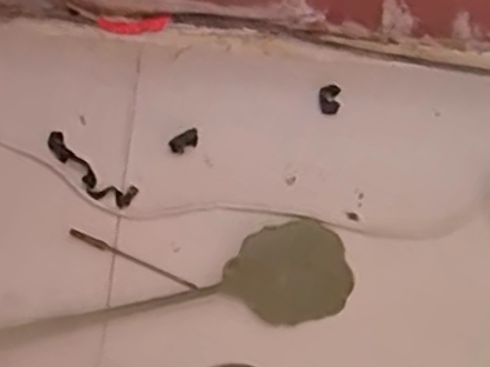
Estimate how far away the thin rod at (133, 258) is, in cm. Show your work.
Edge pixels: (69, 230), (195, 289)
Physical span ≈ 19.6 cm
Apparent span = √((195 - 69)² + (289 - 230)²) = 139 px
Focal length ≈ 830 px
Distance from the camera = focal length × physical span / apparent span = 830 × 19.6 / 139 = 117.0 cm
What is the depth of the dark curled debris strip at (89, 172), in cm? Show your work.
Edge pixels: (47, 143), (130, 204)
Physical span ≈ 15.2 cm
Apparent span = √((130 - 47)² + (204 - 143)²) = 103 px
Distance from the camera = focal length × physical span / apparent span = 830 × 15.2 / 103 = 122.5 cm
